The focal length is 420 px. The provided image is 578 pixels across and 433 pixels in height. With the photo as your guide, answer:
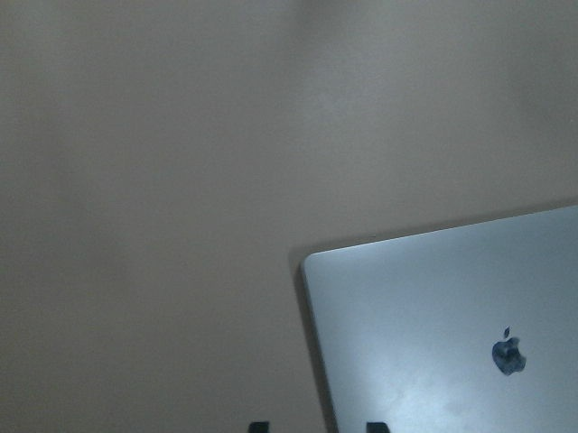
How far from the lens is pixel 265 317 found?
32.8cm

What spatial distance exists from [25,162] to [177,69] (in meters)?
0.137

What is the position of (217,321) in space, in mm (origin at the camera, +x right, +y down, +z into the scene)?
(-55, 78, 320)

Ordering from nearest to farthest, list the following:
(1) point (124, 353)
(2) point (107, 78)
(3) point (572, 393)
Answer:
(1) point (124, 353) → (2) point (107, 78) → (3) point (572, 393)

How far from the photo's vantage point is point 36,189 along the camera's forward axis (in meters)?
0.309

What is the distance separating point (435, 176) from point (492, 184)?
58 millimetres

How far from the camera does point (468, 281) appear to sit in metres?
0.358

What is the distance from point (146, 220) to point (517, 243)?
1.042ft

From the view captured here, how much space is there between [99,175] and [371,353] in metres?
0.252

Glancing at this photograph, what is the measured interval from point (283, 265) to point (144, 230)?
110 millimetres

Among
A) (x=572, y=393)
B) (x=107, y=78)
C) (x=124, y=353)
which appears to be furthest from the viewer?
(x=572, y=393)

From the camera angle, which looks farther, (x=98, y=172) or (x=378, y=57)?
(x=378, y=57)

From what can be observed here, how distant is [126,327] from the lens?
0.307 meters

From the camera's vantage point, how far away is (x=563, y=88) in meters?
0.427

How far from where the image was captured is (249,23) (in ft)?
1.205

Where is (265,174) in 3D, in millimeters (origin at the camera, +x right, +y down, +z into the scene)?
(-20, -37, 347)

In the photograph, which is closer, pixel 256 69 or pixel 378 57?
pixel 256 69

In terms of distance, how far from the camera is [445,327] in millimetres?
346

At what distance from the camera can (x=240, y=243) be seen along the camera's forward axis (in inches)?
13.13

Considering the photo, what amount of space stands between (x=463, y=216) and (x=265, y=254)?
0.183 meters

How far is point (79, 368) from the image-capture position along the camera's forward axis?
0.972 ft

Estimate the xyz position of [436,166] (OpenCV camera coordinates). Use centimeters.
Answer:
(13.4, -4.8, 38.1)
